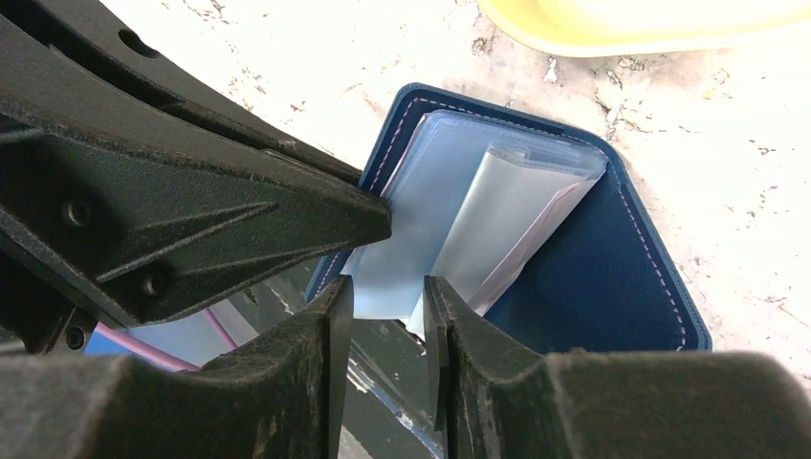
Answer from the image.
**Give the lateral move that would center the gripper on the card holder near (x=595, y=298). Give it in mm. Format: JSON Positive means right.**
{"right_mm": 70}

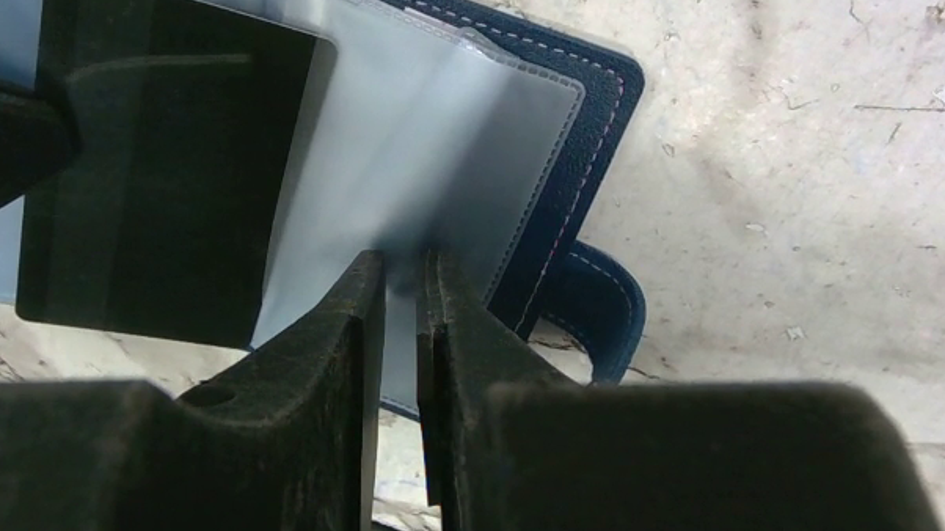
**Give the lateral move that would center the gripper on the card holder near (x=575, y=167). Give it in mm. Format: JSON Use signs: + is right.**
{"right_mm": 35}

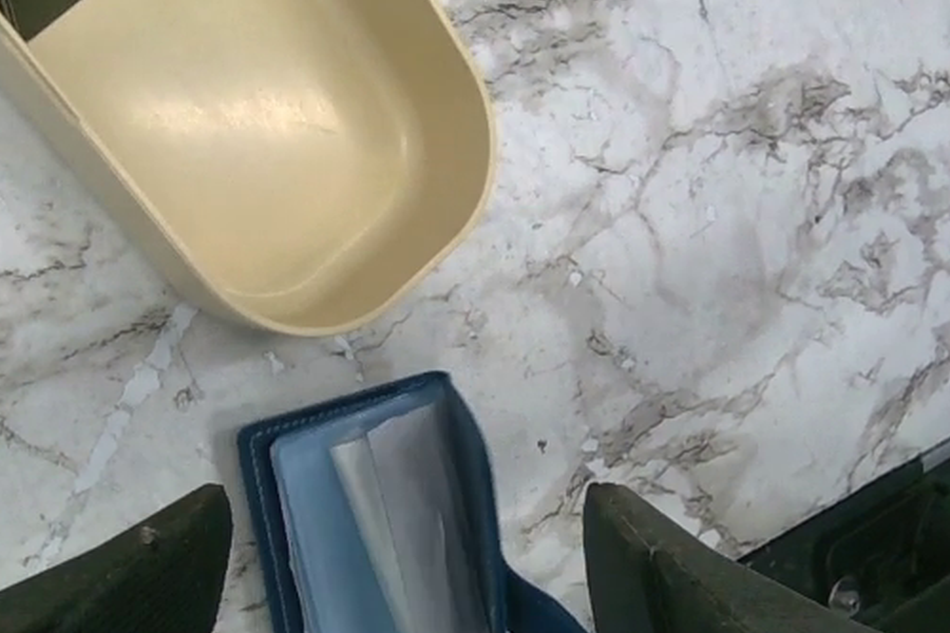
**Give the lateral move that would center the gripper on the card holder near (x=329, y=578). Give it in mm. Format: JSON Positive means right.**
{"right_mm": -29}

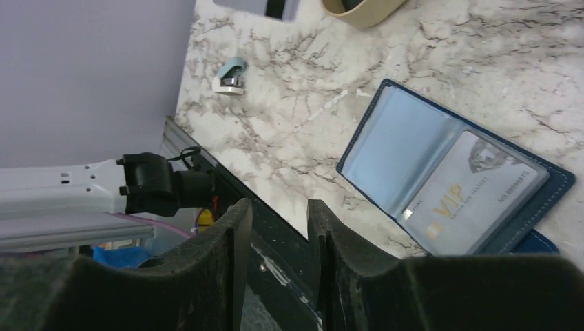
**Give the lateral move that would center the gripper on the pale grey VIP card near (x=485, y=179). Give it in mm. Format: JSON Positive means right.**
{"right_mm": 140}

